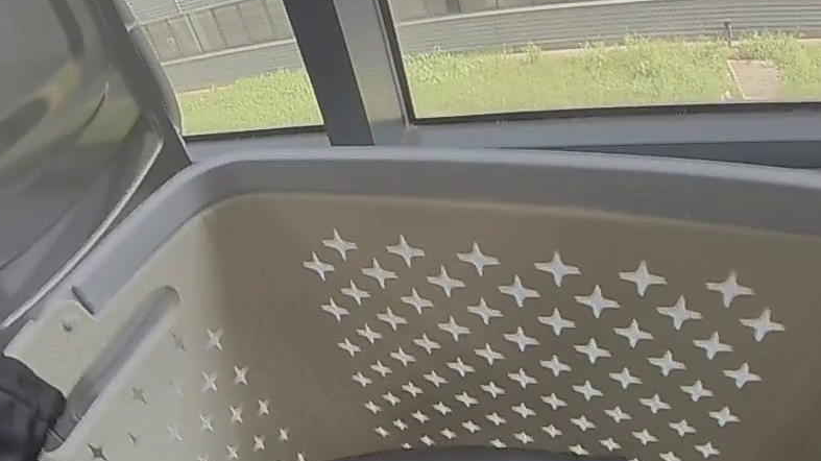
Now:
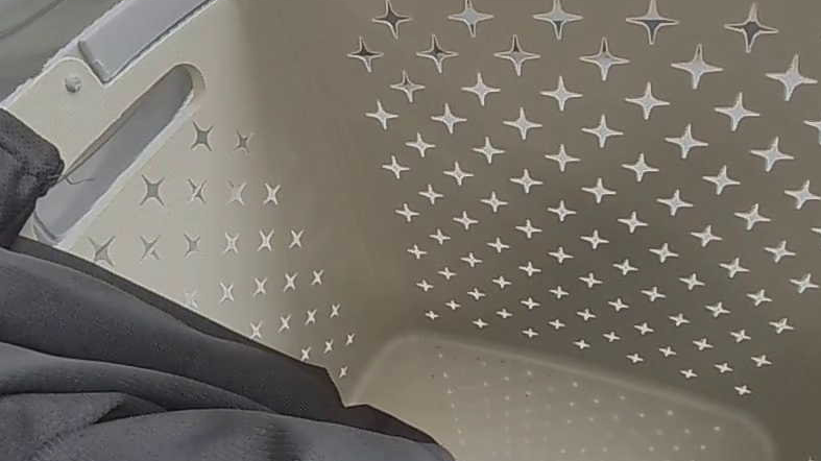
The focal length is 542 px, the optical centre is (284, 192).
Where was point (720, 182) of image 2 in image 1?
[624, 379]
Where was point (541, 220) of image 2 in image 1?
[476, 394]
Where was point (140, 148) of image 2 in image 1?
[125, 358]
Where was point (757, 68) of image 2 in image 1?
[649, 305]
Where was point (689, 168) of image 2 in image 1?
[596, 368]
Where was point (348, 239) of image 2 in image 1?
[310, 399]
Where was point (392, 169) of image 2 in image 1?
[347, 348]
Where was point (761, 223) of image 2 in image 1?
[663, 408]
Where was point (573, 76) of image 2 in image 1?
[493, 300]
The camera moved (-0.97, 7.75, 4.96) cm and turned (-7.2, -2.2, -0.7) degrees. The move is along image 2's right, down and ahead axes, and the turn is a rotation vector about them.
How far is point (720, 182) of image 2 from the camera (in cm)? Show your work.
In image 1: (624, 379)
Lens distortion: too large to triangulate
Depth ≈ 21.4 cm
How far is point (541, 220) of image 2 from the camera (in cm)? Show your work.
In image 1: (476, 394)
Lens distortion: too large to triangulate
Depth ≈ 30.1 cm
